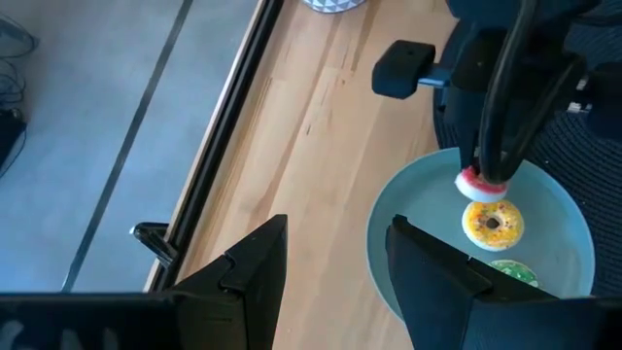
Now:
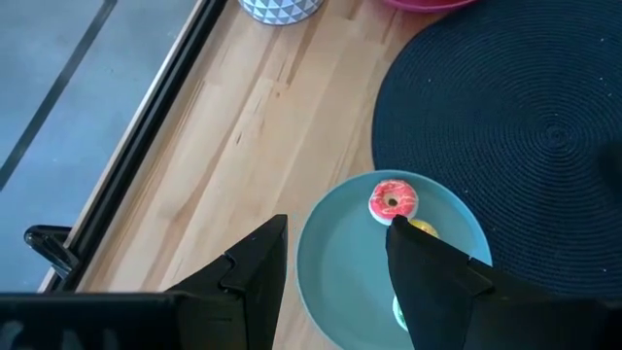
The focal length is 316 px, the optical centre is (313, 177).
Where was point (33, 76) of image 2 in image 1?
[126, 95]
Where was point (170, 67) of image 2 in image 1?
[239, 69]
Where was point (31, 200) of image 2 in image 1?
[133, 203]
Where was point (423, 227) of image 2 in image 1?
[514, 208]
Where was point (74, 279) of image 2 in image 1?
[175, 268]
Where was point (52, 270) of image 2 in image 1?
[157, 261]
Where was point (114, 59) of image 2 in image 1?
[187, 71]
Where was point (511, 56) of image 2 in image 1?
out of view
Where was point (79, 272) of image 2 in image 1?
[178, 262]
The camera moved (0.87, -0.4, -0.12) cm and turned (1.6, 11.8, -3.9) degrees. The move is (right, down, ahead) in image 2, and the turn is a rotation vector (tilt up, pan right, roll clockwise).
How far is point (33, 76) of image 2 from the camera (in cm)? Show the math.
Same point in image 1: (126, 95)
Lens distortion: small
With the camera's turn undone = (126, 95) rotated by (-1.6, -11.8, 3.9) degrees = (34, 75)
Parallax in x = 34 - 33 = 1 px, too small to triangulate
Depth ~ 183.7 cm
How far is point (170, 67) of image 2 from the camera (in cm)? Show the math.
Same point in image 1: (239, 69)
Lens distortion: small
With the camera's turn undone = (239, 69) rotated by (-1.6, -11.8, 3.9) degrees = (175, 64)
Parallax in x = 175 - 170 = 5 px, too small to triangulate
Depth ~ 42.2 cm
